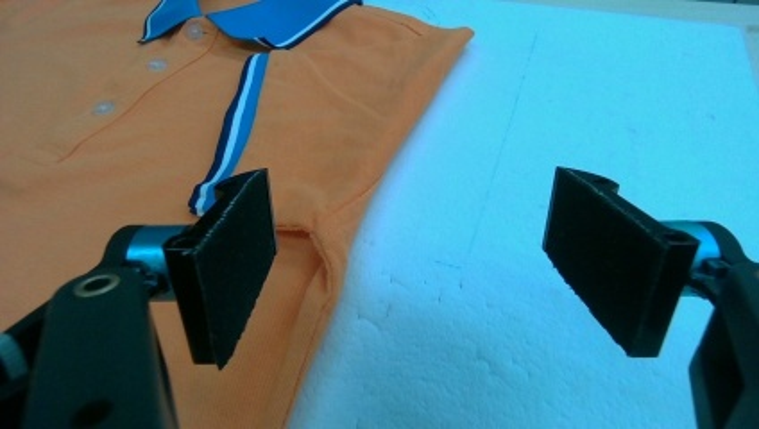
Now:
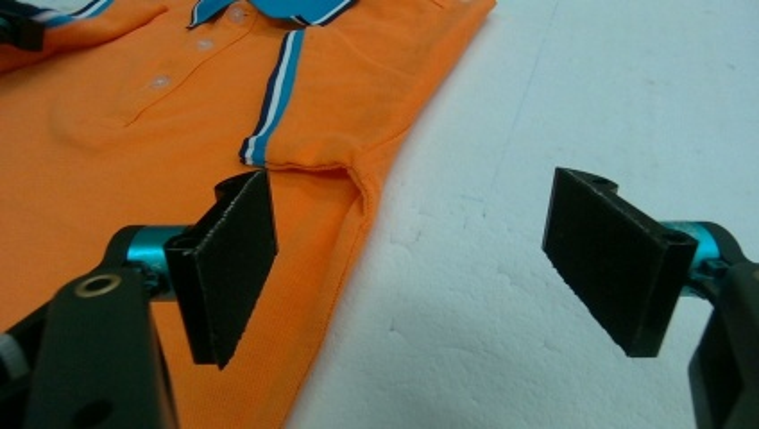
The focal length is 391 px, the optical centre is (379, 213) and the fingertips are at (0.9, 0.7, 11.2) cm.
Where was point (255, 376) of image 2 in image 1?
out of view
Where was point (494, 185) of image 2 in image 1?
[472, 248]
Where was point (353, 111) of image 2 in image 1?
[319, 157]
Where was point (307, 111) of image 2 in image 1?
[268, 153]
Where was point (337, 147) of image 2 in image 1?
[299, 203]
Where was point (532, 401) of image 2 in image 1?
out of view
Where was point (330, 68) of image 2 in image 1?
[295, 102]
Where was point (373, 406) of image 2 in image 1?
out of view
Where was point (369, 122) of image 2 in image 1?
[336, 171]
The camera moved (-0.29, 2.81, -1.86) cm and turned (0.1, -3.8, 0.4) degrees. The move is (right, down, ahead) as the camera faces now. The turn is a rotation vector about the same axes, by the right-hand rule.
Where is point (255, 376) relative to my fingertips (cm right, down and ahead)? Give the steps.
In image 1: out of view, so can't triangulate
Estimated depth: about 13.8 cm
Right of the camera = (x - centre x) * depth / focal length = (255 - 379) * 13.8 / 391 = -4.4 cm
Down from the camera = (y - centre y) * depth / focal length = (376 - 213) * 13.8 / 391 = 5.8 cm
Offset = (right, down, depth) - fingertips = (-4.4, 5.8, 13.8) - (0.9, 0.7, 11.2) = (-5.3, 5.1, 2.6) cm
Between the fingers? no
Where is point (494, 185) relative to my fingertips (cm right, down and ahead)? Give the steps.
In image 1: (472, 248)
Lens distortion: small
With the camera's turn undone = (472, 248) rotated by (-0.1, 3.8, -0.4) degrees = (500, 249)
Parallax in y = 249 - 185 = 64 px
Pixels from centre = 249 - 213 = 36 px
Depth = (focal length * move down - pixels from centre * move ahead) / parallax = (391 * 2.81 - 36 * (-1.86)) / 64 = (1098.71 - (-66.96)) / 64 = 1165.67 / 64 = 18.2 cm
Right of the camera = (x - centre x) * depth / focal length = (494 - 379) * 18.2 / 391 = 5.4 cm
Down from the camera = (y - centre y) * depth / focal length = (185 - 213) * 18.2 / 391 = -1.3 cm
Offset = (right, down, depth) - fingertips = (5.4, -1.3, 18.2) - (0.9, 0.7, 11.2) = (4.5, -2.0, 7.0) cm
Between the fingers? no
